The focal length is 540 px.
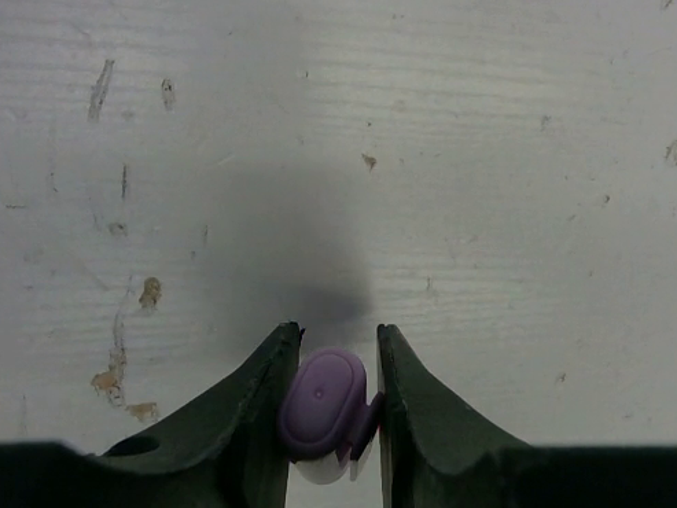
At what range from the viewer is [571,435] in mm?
188

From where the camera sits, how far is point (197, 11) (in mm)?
130

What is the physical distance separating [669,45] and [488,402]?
0.407ft

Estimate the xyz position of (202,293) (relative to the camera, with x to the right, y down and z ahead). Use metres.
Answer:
(-0.038, 0.011, 0.153)

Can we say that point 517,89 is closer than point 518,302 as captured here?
Yes

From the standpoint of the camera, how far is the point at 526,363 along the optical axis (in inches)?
6.92

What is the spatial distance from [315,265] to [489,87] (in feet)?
0.230

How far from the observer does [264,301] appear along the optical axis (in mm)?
157

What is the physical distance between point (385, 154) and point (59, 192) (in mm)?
85

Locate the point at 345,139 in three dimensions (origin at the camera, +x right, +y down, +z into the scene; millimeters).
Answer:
(2, -31, 145)

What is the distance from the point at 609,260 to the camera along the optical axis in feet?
0.549

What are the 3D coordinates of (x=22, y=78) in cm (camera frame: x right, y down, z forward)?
(-7.5, -4.2, 13.1)

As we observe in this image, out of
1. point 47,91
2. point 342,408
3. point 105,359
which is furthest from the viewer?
point 105,359

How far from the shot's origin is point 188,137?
140mm

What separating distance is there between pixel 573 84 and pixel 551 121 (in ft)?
0.039

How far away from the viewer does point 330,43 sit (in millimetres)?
136

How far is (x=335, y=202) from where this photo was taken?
150 mm

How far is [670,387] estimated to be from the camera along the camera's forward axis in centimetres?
18.8

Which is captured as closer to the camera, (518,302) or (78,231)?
(78,231)

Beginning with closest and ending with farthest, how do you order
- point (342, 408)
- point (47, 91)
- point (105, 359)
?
point (342, 408) → point (47, 91) → point (105, 359)

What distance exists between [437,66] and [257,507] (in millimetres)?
113

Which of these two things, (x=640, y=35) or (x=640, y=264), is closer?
(x=640, y=35)
